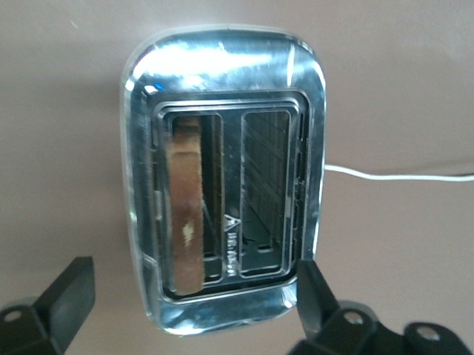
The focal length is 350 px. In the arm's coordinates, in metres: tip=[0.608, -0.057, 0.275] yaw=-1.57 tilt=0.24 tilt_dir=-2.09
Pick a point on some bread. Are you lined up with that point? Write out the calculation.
Bread: at (185, 203)
Where the gripper would land: (183, 211)
Error right in the picture ≈ 0.001 m
Error up in the picture ≈ 0.006 m
Picture right, in the arm's axes = (cos(yaw), sin(yaw)) = (cos(-1.57), sin(-1.57)) = (0.001, -1.000)
Picture up, in the arm's axes = (-sin(yaw), cos(yaw)) = (1.000, 0.001)
Move = error right × picture right + error up × picture up = 0.001 × (0.001, -1.000) + 0.006 × (1.000, 0.001) = (0.006, -0.001) m
Goal = tip + move = (0.608, -0.057) + (0.006, -0.001) = (0.614, -0.058) m
Length of the move = √(0.006² + (-0.001)²) = 0.006 m
Lined up (within 0.02 m)? 0.006 < 0.02, so yes
